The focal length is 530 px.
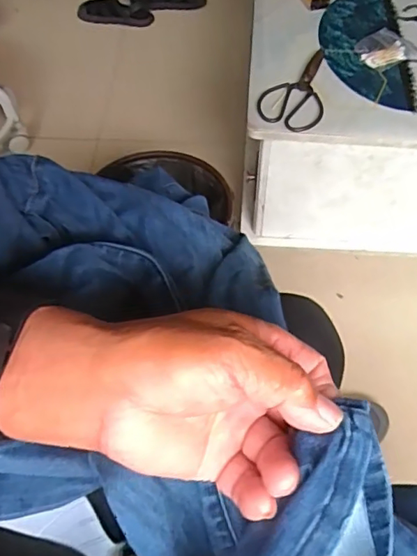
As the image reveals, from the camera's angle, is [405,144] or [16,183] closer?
[16,183]

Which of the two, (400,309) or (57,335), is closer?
(57,335)

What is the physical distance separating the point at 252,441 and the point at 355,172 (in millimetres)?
655

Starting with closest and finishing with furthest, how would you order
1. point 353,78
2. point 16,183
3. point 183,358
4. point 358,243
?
point 183,358 < point 16,183 < point 353,78 < point 358,243

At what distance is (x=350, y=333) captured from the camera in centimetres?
102.3

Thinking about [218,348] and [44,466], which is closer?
[218,348]

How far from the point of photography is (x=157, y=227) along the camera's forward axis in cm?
46.0

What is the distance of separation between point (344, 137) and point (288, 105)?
3.89 inches

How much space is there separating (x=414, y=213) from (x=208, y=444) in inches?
29.65

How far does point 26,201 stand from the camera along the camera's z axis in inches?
17.85

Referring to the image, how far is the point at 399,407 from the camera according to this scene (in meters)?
0.971

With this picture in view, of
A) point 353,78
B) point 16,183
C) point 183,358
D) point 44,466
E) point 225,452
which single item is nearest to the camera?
point 183,358

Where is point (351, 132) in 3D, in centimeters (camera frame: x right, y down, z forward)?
(21.5, -21.8, 74.9)

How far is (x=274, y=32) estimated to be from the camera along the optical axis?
0.914 metres

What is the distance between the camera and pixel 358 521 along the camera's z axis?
0.283m

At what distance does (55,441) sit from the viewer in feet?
0.944

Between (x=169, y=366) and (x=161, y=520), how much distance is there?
10.9 cm

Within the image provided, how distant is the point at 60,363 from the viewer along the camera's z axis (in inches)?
10.89

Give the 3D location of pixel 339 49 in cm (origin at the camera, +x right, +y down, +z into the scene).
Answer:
(23.0, -40.0, 85.8)

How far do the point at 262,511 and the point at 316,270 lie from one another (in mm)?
805

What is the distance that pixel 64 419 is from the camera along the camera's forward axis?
0.908 feet

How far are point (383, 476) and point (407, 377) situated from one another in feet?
2.536

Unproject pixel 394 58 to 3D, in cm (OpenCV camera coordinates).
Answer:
(32.0, -37.8, 83.5)
